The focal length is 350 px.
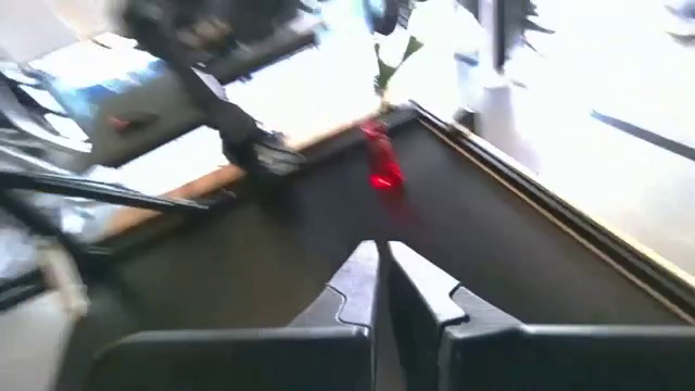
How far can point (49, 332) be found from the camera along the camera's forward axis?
22.88 inches

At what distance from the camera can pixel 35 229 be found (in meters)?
0.594

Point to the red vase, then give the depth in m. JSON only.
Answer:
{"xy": [379, 169], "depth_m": 0.621}

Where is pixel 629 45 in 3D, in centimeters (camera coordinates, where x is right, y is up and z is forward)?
(187.6, 103.0, 238.9)

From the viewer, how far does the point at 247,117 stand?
645mm

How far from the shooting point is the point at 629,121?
1.859 metres

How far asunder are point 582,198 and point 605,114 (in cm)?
69.5

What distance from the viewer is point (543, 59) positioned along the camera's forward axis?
2.561 m

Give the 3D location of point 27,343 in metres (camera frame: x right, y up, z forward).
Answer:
(-0.539, -0.243, 0.577)

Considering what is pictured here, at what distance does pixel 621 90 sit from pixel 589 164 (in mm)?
721

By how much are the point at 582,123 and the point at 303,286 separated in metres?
2.031

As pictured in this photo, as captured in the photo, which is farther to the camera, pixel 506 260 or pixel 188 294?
pixel 188 294

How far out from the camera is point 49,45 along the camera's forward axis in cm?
244.4

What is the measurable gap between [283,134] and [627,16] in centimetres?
312.3

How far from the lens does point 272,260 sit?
0.572 metres

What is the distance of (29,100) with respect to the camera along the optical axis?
2123 millimetres

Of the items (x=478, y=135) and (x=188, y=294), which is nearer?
(x=188, y=294)

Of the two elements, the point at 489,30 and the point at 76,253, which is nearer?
the point at 76,253
